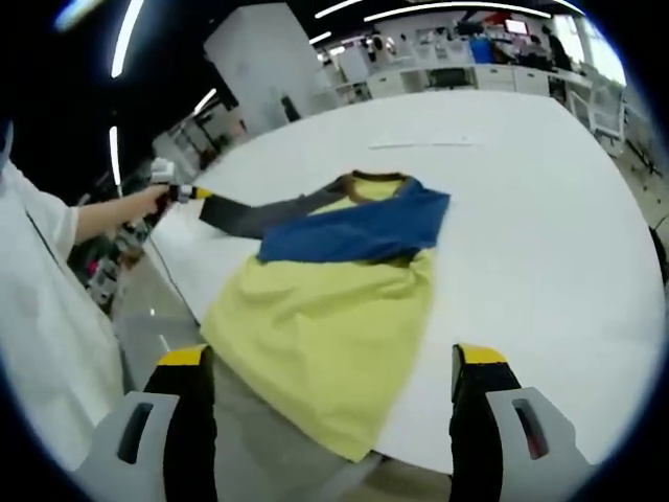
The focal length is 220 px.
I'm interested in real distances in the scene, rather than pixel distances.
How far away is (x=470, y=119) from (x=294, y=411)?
77.1cm

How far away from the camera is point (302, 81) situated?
2.369 metres

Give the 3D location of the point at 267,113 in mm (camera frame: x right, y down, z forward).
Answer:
(-908, -1947, 2615)

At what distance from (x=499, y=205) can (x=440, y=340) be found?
229 millimetres

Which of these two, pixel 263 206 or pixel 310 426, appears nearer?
pixel 310 426

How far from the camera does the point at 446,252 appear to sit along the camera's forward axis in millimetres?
265

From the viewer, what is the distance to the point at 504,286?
7.85 inches

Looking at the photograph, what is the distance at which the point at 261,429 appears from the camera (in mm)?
203

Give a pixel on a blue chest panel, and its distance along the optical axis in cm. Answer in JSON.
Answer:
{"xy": [360, 230], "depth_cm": 34.2}

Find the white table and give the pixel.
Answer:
[523, 208]

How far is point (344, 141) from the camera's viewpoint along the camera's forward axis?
65.8cm

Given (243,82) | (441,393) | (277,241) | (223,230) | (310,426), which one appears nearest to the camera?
(441,393)

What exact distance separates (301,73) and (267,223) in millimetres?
3009

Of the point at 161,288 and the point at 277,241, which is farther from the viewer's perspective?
the point at 161,288

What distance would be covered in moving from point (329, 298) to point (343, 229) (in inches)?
4.91

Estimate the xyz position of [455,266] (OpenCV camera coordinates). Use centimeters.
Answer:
(15.5, 1.9, 24.7)

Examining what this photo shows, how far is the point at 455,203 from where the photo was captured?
1.016 ft

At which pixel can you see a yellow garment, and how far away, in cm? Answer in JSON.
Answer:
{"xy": [335, 315], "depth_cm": 27.4}

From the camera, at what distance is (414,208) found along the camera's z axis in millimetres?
320

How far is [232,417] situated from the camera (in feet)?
0.736
